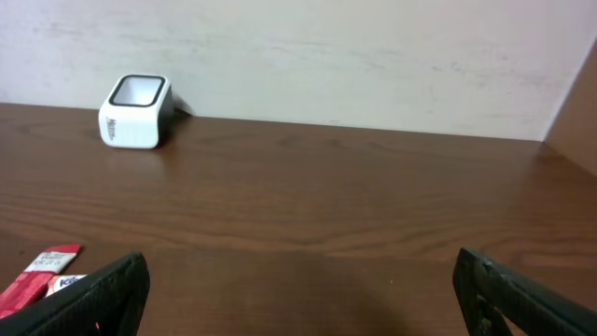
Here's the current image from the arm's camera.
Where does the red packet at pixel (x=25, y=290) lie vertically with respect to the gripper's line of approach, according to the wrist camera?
Down 125 mm.
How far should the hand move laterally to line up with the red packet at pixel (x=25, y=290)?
Left 224 mm.
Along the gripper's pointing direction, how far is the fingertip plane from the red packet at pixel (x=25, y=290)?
110 mm.
